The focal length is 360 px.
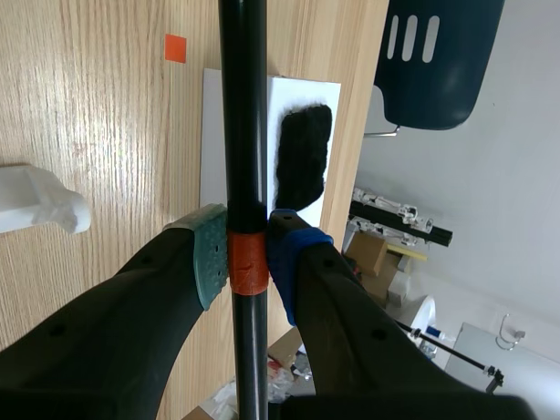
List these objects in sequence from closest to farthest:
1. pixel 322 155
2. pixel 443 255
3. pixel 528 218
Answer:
pixel 322 155
pixel 528 218
pixel 443 255

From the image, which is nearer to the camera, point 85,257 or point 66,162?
point 66,162

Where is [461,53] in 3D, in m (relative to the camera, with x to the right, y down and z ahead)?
(0.445, -0.386, 0.866)

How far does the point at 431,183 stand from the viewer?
1741mm

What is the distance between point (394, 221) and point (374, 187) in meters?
0.251

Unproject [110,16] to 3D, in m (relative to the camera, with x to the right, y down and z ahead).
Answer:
(-0.113, -0.129, 0.236)

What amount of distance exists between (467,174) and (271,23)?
147.3 centimetres

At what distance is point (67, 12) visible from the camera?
0.216 meters

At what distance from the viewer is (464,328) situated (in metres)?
2.289

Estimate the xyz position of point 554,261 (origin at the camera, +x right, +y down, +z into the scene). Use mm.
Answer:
(1301, 246, 1657)

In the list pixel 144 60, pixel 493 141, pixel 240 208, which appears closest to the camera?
pixel 240 208

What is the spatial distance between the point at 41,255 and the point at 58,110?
0.332 ft

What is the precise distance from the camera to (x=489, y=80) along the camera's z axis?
119.8 centimetres

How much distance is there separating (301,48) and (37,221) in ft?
1.047

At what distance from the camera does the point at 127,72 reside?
25.6cm

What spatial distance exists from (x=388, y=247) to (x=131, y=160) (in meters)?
2.357

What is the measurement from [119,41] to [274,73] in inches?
6.95

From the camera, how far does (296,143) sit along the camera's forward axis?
30.4 centimetres

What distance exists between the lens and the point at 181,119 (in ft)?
1.005

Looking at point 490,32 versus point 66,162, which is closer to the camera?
point 66,162

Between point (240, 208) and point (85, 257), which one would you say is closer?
point (240, 208)

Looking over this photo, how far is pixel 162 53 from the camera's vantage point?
0.274 metres

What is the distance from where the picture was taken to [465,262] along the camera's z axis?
208.2cm
